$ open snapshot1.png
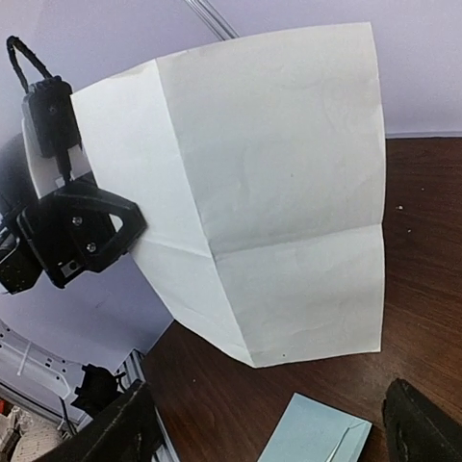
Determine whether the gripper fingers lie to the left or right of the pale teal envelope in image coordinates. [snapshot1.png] Left
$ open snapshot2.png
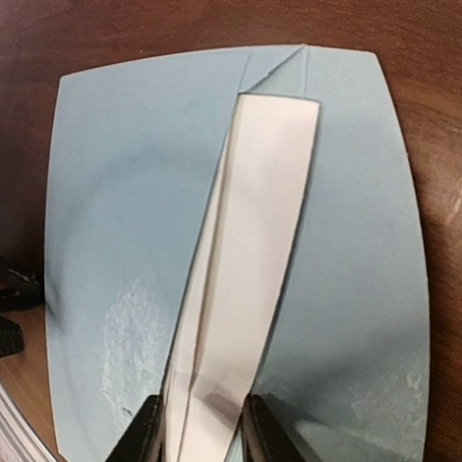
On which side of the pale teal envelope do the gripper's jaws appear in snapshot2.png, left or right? Right
